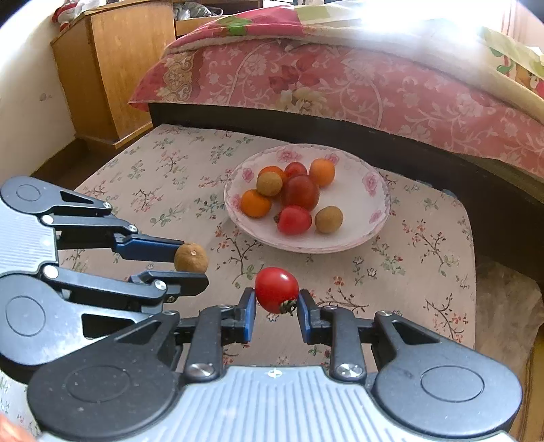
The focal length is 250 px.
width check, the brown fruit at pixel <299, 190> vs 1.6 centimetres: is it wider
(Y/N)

Y

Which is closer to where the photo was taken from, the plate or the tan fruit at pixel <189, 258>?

It's the tan fruit.

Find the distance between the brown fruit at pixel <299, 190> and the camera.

About 25.3 centimetres from the camera.

